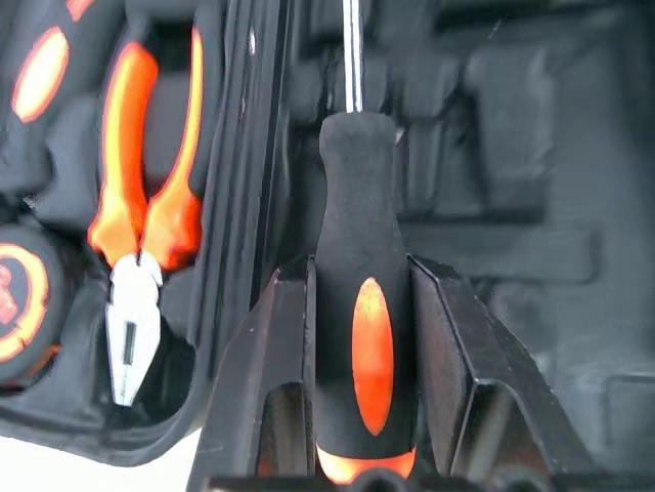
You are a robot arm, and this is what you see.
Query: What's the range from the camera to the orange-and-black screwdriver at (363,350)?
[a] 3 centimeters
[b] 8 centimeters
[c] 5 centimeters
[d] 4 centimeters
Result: [b]
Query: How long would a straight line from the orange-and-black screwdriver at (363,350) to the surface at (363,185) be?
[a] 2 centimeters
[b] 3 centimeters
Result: [b]
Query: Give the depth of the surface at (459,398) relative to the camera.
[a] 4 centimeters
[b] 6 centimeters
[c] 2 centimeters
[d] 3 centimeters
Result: [b]
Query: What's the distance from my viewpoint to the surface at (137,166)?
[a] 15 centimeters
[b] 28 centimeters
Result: [a]
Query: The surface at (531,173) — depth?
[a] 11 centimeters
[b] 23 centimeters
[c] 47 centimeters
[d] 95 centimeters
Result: [a]
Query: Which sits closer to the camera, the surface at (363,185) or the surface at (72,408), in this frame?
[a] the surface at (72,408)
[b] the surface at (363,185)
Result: [b]
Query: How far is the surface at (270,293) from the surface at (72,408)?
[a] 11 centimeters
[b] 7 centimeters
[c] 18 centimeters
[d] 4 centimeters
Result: [a]
